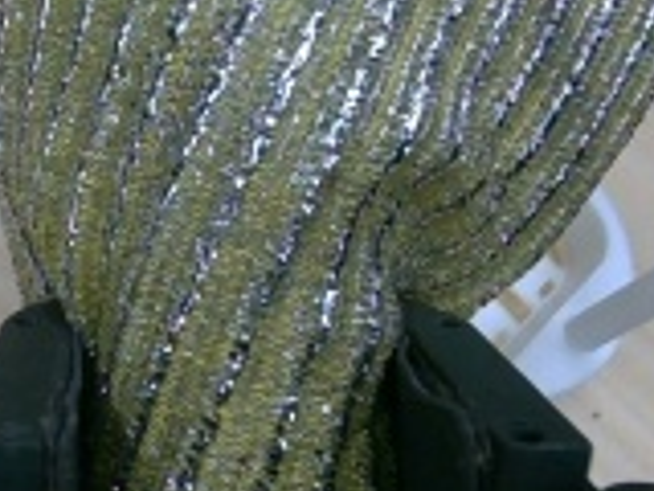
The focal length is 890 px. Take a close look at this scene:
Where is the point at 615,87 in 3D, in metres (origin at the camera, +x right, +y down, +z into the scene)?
(0.028, -0.016, 0.099)

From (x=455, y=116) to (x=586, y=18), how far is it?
0.017 metres

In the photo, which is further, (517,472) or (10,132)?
(10,132)

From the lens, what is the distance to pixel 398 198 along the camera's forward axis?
88 mm

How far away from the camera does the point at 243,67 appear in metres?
0.084

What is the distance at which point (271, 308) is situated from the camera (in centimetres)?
8.4

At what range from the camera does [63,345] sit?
0.283 ft

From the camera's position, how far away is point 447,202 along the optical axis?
0.304ft

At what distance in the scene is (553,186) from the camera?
9.9 centimetres

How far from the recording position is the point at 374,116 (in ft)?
0.279

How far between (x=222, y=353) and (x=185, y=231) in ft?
0.040

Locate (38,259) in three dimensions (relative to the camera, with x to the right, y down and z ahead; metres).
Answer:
(-0.032, 0.001, 0.095)

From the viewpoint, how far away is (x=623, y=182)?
0.239 metres

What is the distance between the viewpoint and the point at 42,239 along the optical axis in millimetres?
94

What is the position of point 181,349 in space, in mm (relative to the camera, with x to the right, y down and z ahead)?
(-14, 10, 84)

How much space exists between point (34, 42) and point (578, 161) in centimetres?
5.8

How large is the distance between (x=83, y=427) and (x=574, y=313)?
0.124m

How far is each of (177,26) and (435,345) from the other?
0.129 feet

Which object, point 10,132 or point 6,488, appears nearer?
point 6,488

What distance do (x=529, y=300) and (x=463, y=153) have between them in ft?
0.378
